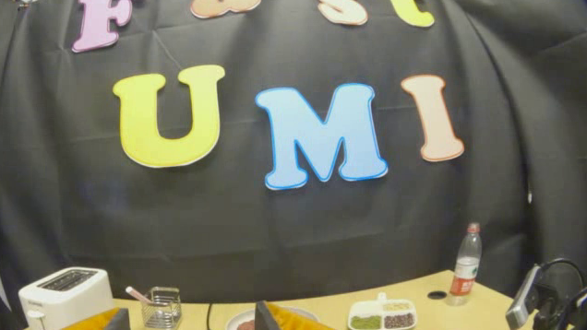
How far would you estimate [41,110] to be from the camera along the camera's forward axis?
71.8cm

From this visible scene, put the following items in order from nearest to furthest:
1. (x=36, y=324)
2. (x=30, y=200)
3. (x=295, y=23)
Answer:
(x=36, y=324) → (x=30, y=200) → (x=295, y=23)

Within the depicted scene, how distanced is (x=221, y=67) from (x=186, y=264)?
2.304ft

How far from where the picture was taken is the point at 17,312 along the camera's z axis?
0.598 metres

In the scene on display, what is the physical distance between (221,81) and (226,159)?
11.03 inches

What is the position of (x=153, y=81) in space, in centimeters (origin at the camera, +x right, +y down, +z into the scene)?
(-42.1, -30.3, 81.0)

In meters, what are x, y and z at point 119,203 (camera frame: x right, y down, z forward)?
(-0.511, 0.135, 0.760)

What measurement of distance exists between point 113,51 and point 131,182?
53.9cm

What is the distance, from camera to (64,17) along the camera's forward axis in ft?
2.598

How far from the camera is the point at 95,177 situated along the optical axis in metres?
0.747

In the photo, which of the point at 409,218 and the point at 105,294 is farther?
the point at 409,218

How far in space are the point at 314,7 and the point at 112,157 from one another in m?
0.950

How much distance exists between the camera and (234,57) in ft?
2.899

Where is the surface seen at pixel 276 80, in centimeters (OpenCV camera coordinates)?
(-4.2, -29.8, 89.5)

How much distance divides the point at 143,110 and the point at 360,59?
2.475ft

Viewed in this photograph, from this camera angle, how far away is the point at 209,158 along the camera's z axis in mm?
821

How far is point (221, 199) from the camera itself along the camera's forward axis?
2.716ft

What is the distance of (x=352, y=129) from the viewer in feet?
2.988

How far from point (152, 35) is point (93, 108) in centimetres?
36.3

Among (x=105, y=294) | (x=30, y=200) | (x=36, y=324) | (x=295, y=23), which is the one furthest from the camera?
(x=295, y=23)

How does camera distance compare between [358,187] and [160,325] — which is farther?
[358,187]

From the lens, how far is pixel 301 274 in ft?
2.812

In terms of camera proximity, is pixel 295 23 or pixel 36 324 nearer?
pixel 36 324
